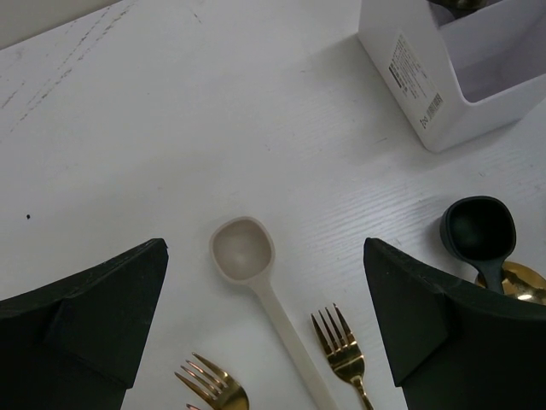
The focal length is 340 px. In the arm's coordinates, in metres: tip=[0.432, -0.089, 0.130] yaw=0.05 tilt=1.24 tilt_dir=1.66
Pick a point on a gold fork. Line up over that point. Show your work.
Gold fork: at (345, 358)
Going straight down, the gripper lands at: (286, 281)
Offset right in the image ≈ 0.041 m
Offset up in the image ≈ -0.054 m
Image right, in the arm's axes = (cos(yaw), sin(yaw)) = (cos(0.05), sin(0.05)) = (0.999, 0.050)
Image up, in the arm's axes = (-sin(yaw), cos(yaw)) = (-0.050, 0.999)
Move = offset right · image right + offset up · image up = 0.041 · (0.999, 0.050) + (-0.054) · (-0.050, 0.999) = (0.044, -0.052) m
Target = tip + move = (0.432, -0.089) + (0.044, -0.052) = (0.476, -0.141) m
Distance to move = √(0.044² + (-0.052)²) = 0.068 m
Lined up to begin with (within 0.02 m)? 0.068 ≥ 0.02, so no
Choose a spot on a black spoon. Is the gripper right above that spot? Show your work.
Black spoon: at (476, 226)
Going straight down, the gripper lands at: (286, 281)
Offset right in the image ≈ 0.139 m
Offset up in the image ≈ 0.032 m
Image right, in the arm's axes = (cos(yaw), sin(yaw)) = (cos(0.05), sin(0.05)) = (0.999, 0.050)
Image up, in the arm's axes = (-sin(yaw), cos(yaw)) = (-0.050, 0.999)
Move = offset right · image right + offset up · image up = 0.139 · (0.999, 0.050) + 0.032 · (-0.050, 0.999) = (0.137, 0.039) m
Target = tip + move = (0.432, -0.089) + (0.137, 0.039) = (0.569, -0.050) m
Distance to move = √(0.137² + 0.039²) = 0.142 m
Lined up (within 0.02 m)? 0.142 ≥ 0.02, so no
